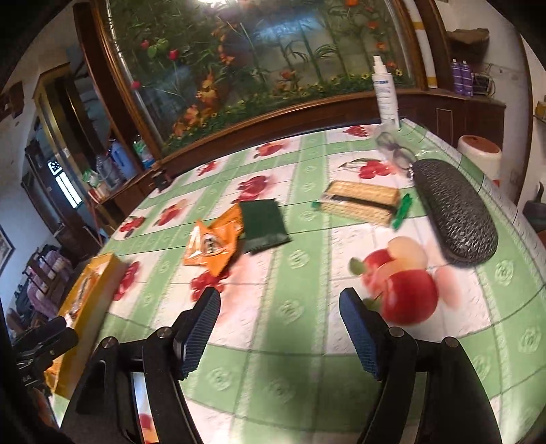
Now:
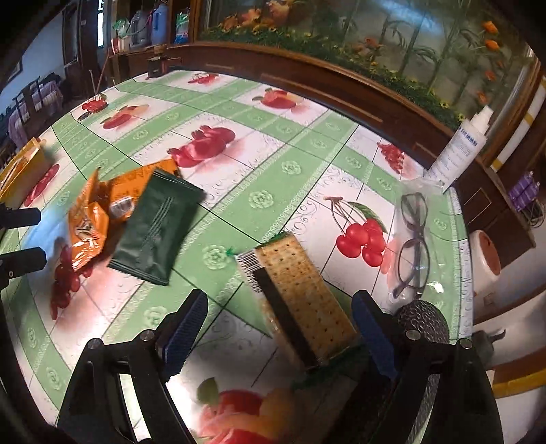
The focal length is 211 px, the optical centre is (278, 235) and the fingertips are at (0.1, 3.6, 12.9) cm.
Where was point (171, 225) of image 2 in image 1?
[272, 215]
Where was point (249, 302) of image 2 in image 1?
[341, 217]
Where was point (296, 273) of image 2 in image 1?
[350, 188]
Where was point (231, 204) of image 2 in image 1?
[295, 196]
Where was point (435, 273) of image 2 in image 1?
[419, 153]
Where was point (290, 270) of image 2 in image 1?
[347, 188]
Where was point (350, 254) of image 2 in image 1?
[370, 177]
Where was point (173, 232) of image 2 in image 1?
[276, 218]
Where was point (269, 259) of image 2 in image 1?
[334, 191]
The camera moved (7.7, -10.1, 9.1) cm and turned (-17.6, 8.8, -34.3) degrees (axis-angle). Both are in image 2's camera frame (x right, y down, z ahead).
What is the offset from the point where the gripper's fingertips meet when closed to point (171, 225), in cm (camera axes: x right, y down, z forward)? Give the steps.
Same point in image 1: (272, 215)
Lens distortion: too large to triangulate
Estimated depth ≈ 14.8 cm
Right of the camera ≈ -8.3 cm
Down from the camera ≈ -0.7 cm
Offset = (right, down, depth) - fingertips = (-8.3, -0.7, 14.8) - (0.1, 3.6, 12.9) = (-8.4, -4.3, 1.9) cm
Is that point where the fingertips would close? no
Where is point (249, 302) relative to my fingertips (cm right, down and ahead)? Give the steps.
Same point in image 1: (341, 217)
Lens distortion: small
With the camera's turn undone = (341, 217) rotated by (17.6, -8.8, 34.3) degrees = (329, 185)
Shift in y = 185 - 302 = -117 px
Pixels from centre = 185 - 235 = -50 px
Depth = (focal length · move down - pixels from centre · move ahead) / shift = (211 · (-10.1) - (-50) · 9.1) / (-117) = (-2131.1 - (-455)) / (-117) = -1676.1 / (-117) = 14.3 cm
Right of the camera ≈ -2.1 cm
Down from the camera ≈ 4.8 cm
Offset = (right, down, depth) - fingertips = (-2.1, 4.8, 14.3) - (0.1, 3.6, 12.9) = (-2.2, 1.2, 1.4) cm
Is that point where the fingertips would close? maybe
